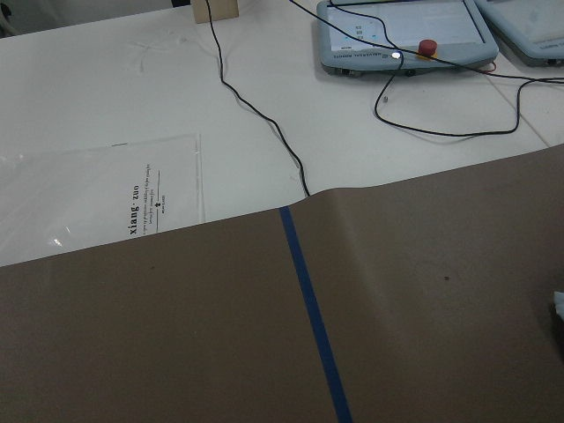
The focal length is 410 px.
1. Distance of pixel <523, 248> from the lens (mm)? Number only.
370
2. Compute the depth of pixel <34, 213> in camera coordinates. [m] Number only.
0.56
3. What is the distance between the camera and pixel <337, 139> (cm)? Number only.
62
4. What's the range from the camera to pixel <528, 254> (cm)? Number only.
37
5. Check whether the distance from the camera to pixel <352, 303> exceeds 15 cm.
Yes
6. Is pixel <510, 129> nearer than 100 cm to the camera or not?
Yes
